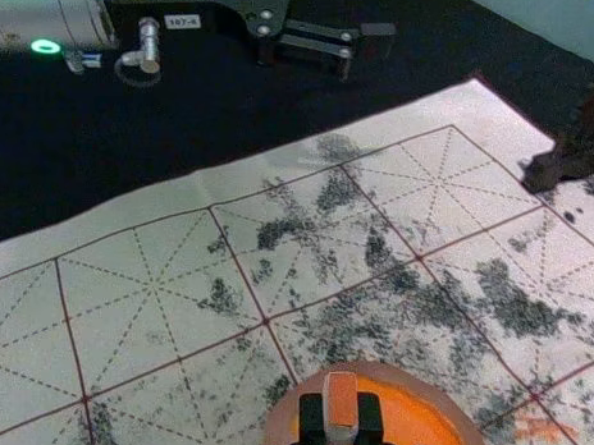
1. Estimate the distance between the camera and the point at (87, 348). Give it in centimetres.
approximately 26.8 cm
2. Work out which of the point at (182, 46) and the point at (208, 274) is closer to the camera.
the point at (208, 274)
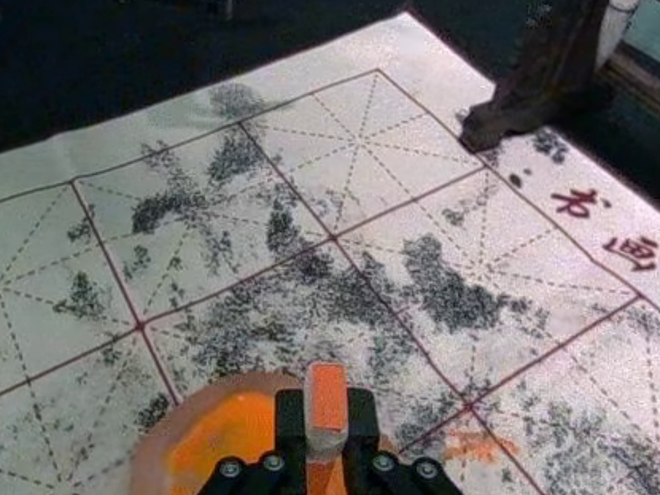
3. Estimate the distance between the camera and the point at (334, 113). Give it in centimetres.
approximately 35.8 cm
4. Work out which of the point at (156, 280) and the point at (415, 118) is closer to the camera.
the point at (156, 280)
